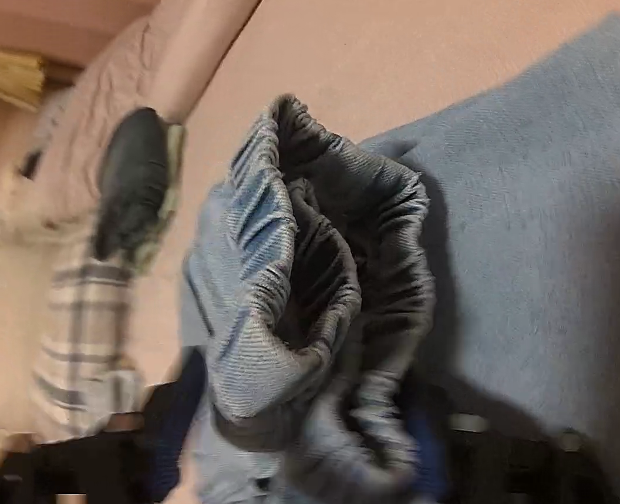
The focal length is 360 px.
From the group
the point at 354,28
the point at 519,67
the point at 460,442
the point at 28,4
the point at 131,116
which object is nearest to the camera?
the point at 460,442

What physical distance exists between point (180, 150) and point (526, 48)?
50.8 cm

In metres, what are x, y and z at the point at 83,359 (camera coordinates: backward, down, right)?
(-0.558, 0.200, -0.419)

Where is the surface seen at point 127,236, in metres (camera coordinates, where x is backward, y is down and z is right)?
(-0.499, -0.024, -0.275)

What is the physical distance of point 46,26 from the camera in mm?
877

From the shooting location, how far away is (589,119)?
0.08m

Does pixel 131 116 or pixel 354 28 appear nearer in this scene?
pixel 354 28

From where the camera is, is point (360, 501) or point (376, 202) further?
point (376, 202)

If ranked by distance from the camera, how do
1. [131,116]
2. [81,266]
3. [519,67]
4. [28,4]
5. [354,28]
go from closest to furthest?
[519,67]
[354,28]
[131,116]
[81,266]
[28,4]

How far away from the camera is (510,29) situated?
10.5 centimetres

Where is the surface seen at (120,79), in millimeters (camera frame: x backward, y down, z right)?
(-817, -481, -515)

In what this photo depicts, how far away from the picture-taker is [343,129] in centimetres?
18.7

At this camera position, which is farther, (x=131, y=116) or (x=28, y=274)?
(x=28, y=274)

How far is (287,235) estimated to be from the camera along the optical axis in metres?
0.09

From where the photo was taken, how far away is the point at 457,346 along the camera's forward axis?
10.8 centimetres

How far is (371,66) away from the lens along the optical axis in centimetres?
17.5

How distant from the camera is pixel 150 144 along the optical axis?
0.48m

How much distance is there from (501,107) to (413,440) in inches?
4.26

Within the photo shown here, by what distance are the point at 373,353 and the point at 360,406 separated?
0.056 feet

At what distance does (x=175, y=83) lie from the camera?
48.8cm

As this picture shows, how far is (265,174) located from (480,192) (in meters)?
0.07

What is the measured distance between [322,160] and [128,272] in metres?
0.64

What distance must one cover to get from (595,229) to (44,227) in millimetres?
1105
